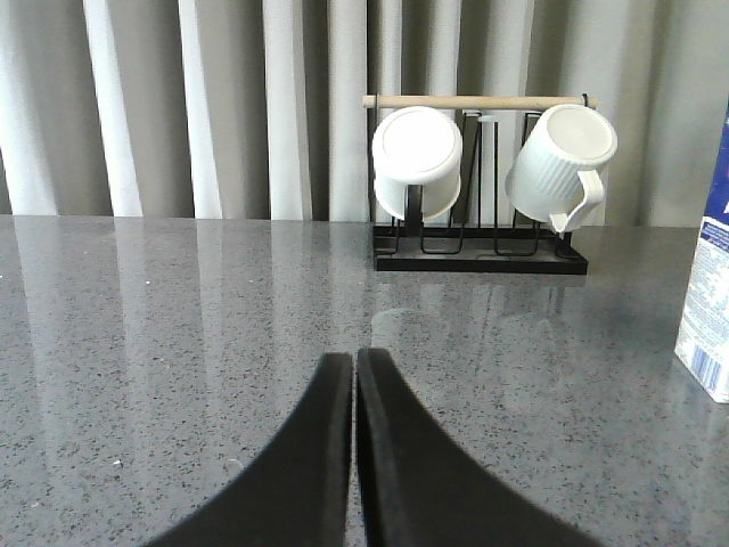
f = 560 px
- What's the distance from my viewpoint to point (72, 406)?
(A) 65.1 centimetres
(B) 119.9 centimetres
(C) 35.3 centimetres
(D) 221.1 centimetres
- (C) 35.3 centimetres
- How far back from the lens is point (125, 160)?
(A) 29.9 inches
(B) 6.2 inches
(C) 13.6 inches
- (A) 29.9 inches
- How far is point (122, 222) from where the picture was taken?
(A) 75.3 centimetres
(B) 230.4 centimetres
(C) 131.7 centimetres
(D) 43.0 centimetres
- (A) 75.3 centimetres
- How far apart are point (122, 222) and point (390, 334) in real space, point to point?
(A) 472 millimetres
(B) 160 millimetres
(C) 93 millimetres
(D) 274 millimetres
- (A) 472 millimetres
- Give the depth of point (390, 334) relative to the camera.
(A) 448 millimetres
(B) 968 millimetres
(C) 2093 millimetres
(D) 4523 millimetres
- (A) 448 millimetres
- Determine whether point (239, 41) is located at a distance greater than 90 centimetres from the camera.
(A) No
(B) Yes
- (A) No
